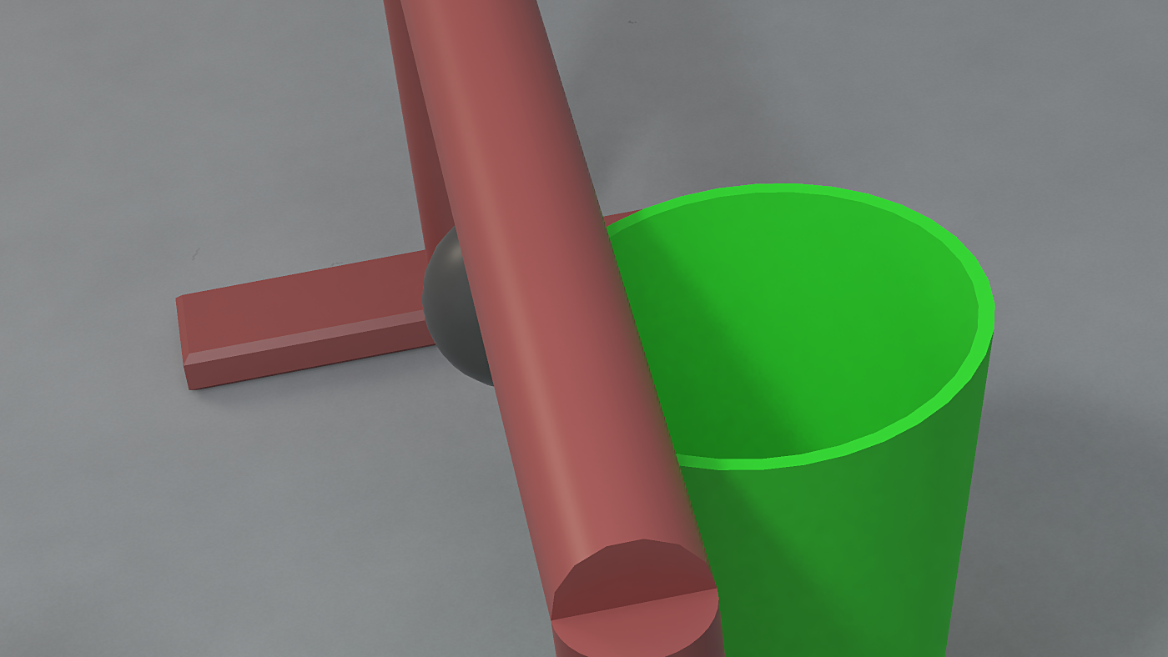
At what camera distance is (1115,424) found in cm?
79.5

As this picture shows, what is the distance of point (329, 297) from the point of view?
0.851 metres

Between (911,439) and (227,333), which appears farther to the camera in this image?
(227,333)

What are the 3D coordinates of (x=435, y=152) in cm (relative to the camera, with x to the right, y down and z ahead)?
(-3.7, -4.4, 81.6)

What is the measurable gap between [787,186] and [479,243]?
78 millimetres

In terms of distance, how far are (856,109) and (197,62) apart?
0.657 feet

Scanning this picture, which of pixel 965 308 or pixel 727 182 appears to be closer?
pixel 965 308

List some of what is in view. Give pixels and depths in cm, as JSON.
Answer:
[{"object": "cup", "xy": [808, 369], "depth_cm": 65.7}]

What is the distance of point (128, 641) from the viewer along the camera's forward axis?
0.771 metres

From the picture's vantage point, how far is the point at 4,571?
796mm

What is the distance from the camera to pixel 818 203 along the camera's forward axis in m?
0.638

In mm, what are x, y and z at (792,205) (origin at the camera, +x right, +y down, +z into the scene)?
(41, -24, 640)

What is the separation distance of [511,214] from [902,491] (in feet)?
0.283

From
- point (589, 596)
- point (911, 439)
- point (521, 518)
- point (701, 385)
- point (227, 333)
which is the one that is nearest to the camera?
point (589, 596)

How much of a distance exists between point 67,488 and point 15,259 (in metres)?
0.104

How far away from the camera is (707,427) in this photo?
26.08 inches

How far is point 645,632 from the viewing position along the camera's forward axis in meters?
0.516

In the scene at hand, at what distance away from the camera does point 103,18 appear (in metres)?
0.997
